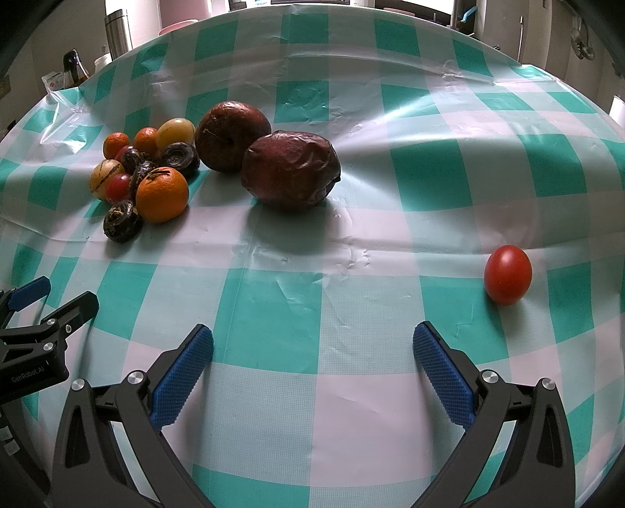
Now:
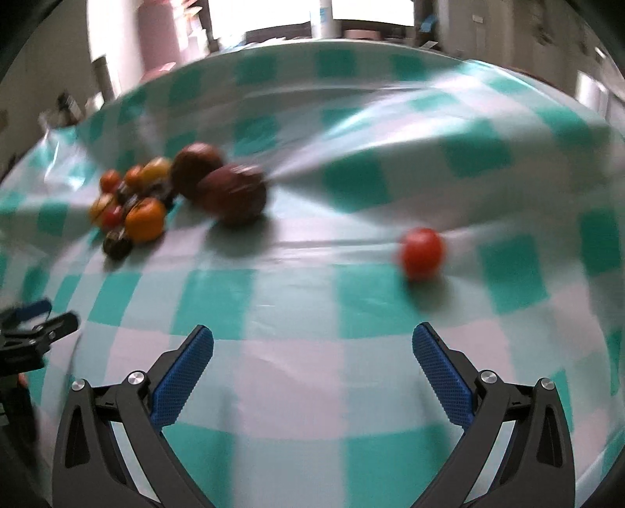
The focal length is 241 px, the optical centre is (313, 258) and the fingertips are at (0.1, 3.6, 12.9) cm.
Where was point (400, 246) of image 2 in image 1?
[485, 262]
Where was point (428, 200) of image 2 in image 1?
[506, 212]
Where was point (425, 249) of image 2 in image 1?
[516, 271]
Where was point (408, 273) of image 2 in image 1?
[496, 295]
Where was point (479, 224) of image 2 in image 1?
[553, 247]
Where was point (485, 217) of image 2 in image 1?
[558, 239]
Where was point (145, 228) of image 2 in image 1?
[163, 203]
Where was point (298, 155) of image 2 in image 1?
[356, 132]
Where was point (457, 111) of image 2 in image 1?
[527, 117]
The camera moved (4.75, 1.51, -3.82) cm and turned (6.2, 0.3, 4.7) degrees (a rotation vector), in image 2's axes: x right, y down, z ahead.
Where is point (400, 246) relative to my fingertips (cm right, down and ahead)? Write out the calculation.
Match in image 1: (485, 262)
Lens distortion: too large to triangulate
Estimated depth ≈ 15.4 cm
Right of the camera ≈ 5.8 cm
Down from the camera ≈ -0.8 cm
From the fingertips = (right, down, depth) − fingertips = (5.8, -0.8, 15.4) − (0.1, 3.6, 12.9) = (5.7, -4.4, 2.5) cm
Is that point where the fingertips would close? no
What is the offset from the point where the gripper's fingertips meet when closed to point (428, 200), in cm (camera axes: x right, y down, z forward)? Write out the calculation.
Match in image 1: (506, 212)
Lens distortion: too large to triangulate
Estimated depth ≈ 17.7 cm
Right of the camera ≈ 9.4 cm
Down from the camera ≈ -4.8 cm
From the fingertips = (right, down, depth) − fingertips = (9.4, -4.8, 17.7) − (0.1, 3.6, 12.9) = (9.3, -8.4, 4.8) cm
Is that point where the fingertips would close? no
